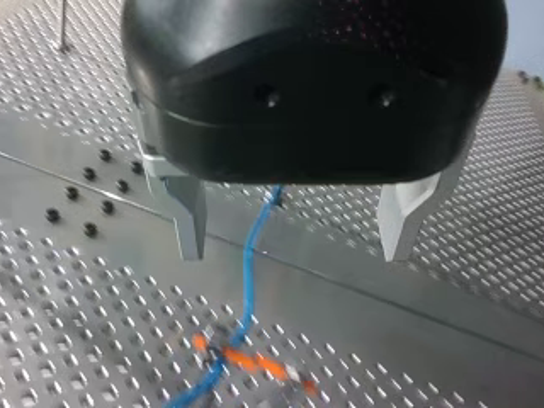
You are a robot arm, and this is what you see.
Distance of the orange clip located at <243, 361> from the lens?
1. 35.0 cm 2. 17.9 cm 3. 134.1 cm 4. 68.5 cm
1
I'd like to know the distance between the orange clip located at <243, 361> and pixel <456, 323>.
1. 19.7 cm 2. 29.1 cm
1
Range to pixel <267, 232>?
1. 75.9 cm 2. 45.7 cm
2
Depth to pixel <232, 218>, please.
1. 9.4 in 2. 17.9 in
2
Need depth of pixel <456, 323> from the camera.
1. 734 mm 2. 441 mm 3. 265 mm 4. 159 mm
2
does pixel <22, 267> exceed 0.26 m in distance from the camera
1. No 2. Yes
2
